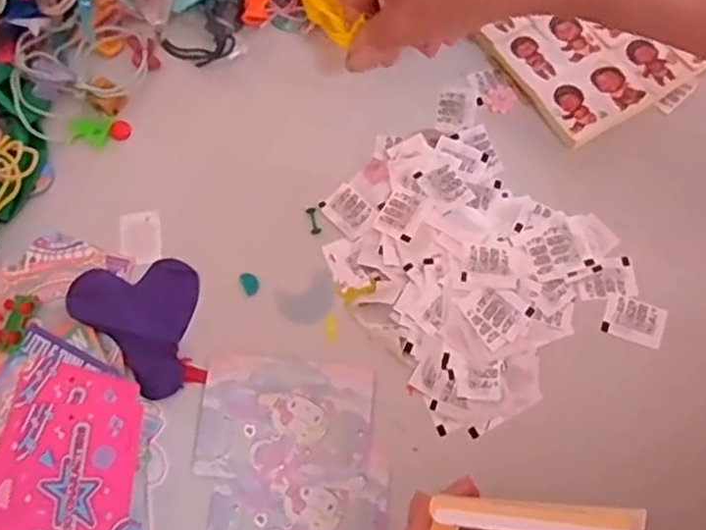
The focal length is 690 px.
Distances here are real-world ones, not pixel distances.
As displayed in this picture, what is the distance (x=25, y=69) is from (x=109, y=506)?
0.258m

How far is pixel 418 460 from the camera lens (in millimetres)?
351

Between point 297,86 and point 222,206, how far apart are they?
0.300 ft

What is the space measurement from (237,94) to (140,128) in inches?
2.44

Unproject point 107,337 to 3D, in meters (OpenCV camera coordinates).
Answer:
(-0.132, 0.039, 0.371)

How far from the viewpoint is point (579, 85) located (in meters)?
0.408

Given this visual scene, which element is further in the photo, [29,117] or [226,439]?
[29,117]

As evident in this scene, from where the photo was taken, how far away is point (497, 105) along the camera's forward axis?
1.354 feet

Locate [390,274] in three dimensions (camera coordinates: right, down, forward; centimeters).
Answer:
(2.1, 0.5, 37.5)

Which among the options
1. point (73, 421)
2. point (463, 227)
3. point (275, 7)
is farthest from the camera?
point (275, 7)

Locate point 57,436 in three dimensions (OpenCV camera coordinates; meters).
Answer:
(-0.147, 0.085, 0.346)

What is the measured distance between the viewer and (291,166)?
1.340ft

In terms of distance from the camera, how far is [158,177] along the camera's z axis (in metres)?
0.406

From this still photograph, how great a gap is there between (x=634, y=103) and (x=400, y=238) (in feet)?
0.539

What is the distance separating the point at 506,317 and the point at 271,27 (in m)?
0.235

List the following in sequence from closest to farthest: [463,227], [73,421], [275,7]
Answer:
1. [73,421]
2. [463,227]
3. [275,7]

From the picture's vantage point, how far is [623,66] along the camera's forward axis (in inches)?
16.22

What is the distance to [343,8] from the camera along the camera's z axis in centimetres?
38.9

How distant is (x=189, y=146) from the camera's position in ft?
1.356

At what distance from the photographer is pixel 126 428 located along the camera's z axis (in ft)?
1.140

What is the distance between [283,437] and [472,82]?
0.781 ft

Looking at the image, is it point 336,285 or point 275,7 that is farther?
point 275,7
